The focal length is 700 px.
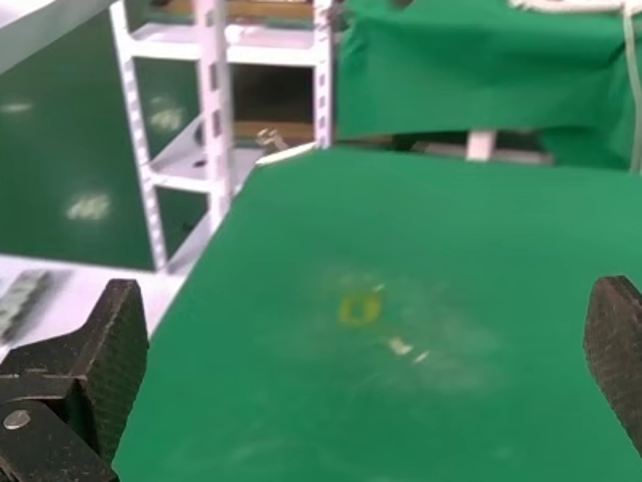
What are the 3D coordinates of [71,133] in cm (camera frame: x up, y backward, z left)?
(39.3, -255.3, 91.7)

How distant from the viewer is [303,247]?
25.10 inches

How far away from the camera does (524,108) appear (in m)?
1.359

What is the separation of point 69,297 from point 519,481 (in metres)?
0.509

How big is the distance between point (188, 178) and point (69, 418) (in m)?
1.553

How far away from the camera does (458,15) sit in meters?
1.250

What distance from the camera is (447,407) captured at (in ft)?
1.597

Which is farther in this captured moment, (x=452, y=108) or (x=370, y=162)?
(x=452, y=108)

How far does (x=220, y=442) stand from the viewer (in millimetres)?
457

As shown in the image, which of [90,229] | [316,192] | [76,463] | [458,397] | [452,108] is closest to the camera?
[76,463]

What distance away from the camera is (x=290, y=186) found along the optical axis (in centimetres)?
72.6

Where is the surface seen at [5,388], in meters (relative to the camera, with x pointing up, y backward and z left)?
(-0.024, -0.114, 0.052)

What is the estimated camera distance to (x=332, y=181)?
2.412 feet

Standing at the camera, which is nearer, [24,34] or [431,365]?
[24,34]

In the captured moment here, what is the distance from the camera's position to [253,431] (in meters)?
0.466

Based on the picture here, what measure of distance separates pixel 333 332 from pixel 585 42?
0.923m

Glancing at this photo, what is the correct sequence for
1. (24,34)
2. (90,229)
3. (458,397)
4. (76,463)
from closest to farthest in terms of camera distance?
1. (76,463)
2. (24,34)
3. (458,397)
4. (90,229)

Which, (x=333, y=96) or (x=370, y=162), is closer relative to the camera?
(x=370, y=162)

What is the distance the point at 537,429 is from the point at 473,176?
1.112ft

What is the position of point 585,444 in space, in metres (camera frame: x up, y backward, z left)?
(-0.136, -0.461, -0.176)

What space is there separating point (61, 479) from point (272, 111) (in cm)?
164.5

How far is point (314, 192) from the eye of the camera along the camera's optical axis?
0.715 metres

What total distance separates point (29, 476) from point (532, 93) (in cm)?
135.9
